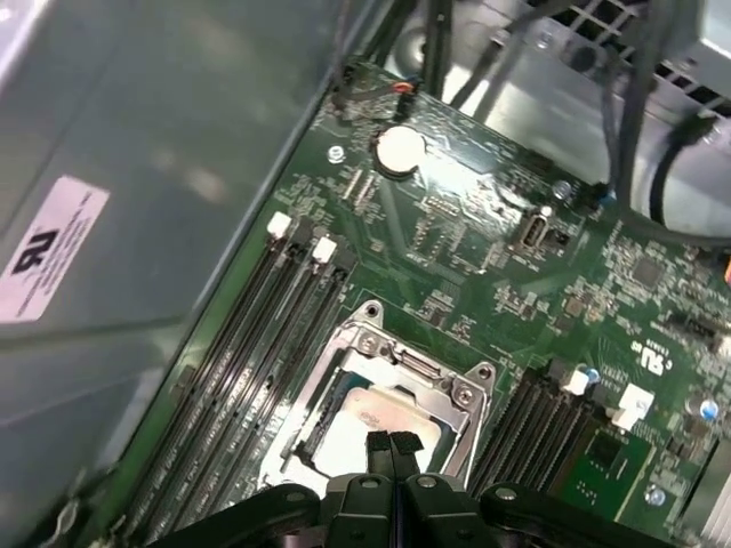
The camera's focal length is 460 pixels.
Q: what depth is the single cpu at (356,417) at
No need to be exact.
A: 19 cm
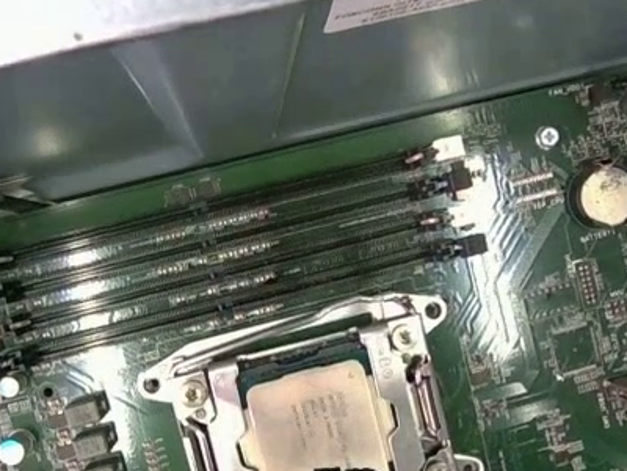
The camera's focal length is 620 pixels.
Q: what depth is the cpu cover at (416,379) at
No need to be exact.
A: 20 cm
